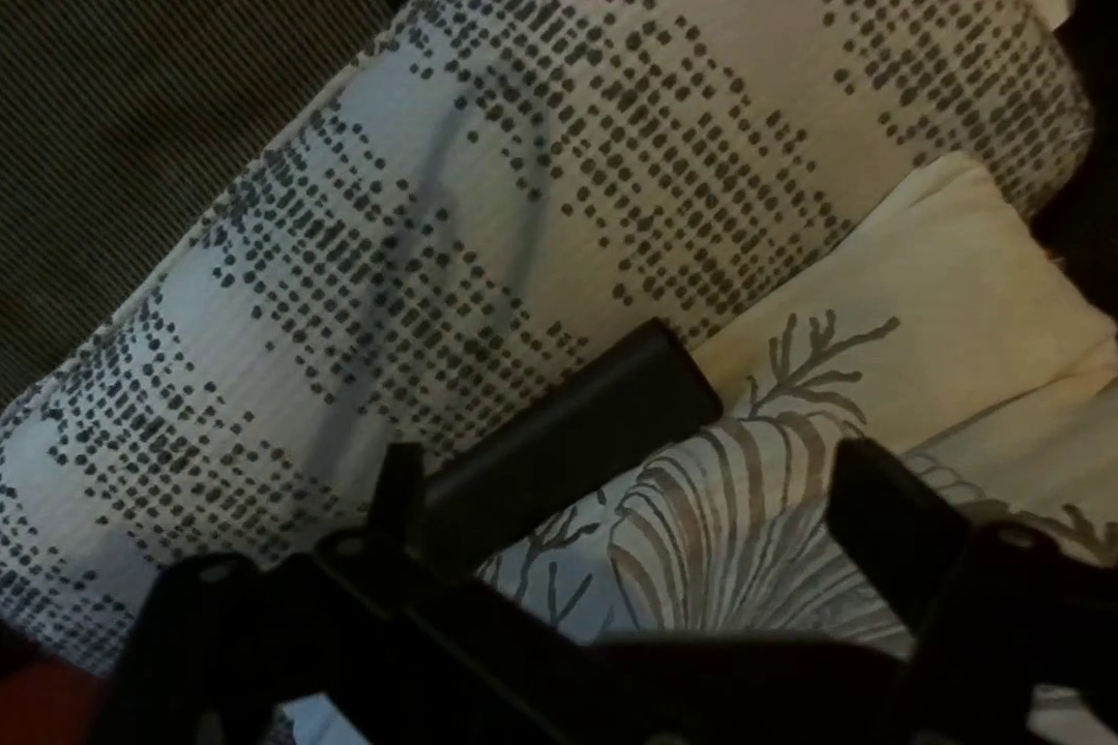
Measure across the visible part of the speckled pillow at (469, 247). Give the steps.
True size ~ 16.6 cm
Opposite edges: (370, 45), (541, 391)
Apparent size = sqrt((541 - 370)**2 + (391 - 45)**2) = 386 px
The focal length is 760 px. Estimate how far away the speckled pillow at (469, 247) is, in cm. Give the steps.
Depth = focal length * true size / apparent size = 760 * 16.6 / 386 = 32.7 cm
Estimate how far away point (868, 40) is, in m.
0.298
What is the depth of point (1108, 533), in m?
0.226
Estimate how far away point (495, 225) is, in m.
0.303
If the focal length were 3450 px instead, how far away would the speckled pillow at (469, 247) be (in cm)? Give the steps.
Depth = focal length * true size / apparent size = 3450 * 16.6 / 386 = 148.4 cm
